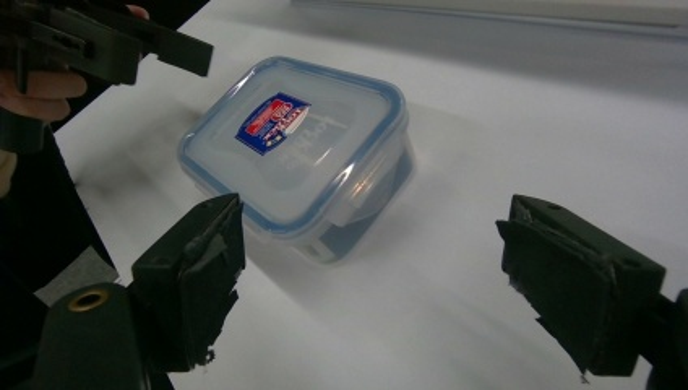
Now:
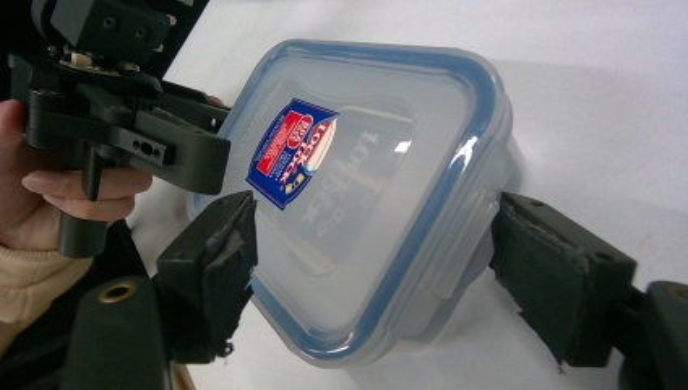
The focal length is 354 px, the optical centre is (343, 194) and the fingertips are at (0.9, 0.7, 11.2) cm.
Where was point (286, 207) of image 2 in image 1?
[266, 154]
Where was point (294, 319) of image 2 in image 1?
[261, 213]
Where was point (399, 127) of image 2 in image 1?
[346, 117]
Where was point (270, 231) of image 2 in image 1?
[250, 168]
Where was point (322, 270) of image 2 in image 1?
[285, 187]
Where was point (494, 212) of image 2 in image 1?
[389, 166]
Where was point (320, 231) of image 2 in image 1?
[288, 167]
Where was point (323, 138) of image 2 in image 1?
[298, 117]
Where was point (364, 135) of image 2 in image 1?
[325, 118]
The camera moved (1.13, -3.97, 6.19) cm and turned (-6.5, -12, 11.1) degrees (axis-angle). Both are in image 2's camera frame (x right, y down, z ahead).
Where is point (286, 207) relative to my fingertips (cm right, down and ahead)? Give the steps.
Match in image 1: (266, 154)
Lens distortion: small
With the camera's turn undone = (266, 154) rotated by (6.5, 12, -11.1) degrees = (330, 123)
Shift in y = 123 - 207 = -84 px
Pixels from centre = 123 - 194 = -71 px
Depth = (focal length * move down - pixels from centre * move ahead) / shift = (354 * (-3.97) - (-71) * 6.19) / (-84) = (-1405.38 - (-439.49)) / (-84) = -965.89 / (-84) = 11.5 cm
Right of the camera = (x - centre x) * depth / focal length = (286 - 343) * 11.5 / 354 = -1.9 cm
Down from the camera = (y - centre y) * depth / focal length = (207 - 194) * 11.5 / 354 = 0.4 cm
From the fingertips = (right, down, depth) - fingertips = (-1.9, 0.4, 11.5) - (0.9, 0.7, 11.2) = (-2.8, -0.3, 0.3) cm
Would closing now pinch that exact spot? maybe
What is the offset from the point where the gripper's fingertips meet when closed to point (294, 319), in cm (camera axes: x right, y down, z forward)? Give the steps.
Match in image 1: (261, 213)
Lens distortion: small
With the camera's turn undone = (261, 213) rotated by (6.5, 12, -11.1) degrees = (337, 181)
Shift in y = 181 - 319 = -138 px
Pixels from centre = 181 - 194 = -13 px
Depth = (focal length * move down - pixels from centre * move ahead) / shift = (354 * (-3.97) - (-13) * 6.19) / (-138) = (-1405.38 - (-80.47)) / (-138) = -1324.91 / (-138) = 9.6 cm
Right of the camera = (x - centre x) * depth / focal length = (294 - 343) * 9.6 / 354 = -1.3 cm
Down from the camera = (y - centre y) * depth / focal length = (319 - 194) * 9.6 / 354 = 3.4 cm
From the fingertips = (right, down, depth) - fingertips = (-1.3, 3.4, 9.6) - (0.9, 0.7, 11.2) = (-2.2, 2.7, -1.6) cm
Would closing now pinch that exact spot? no
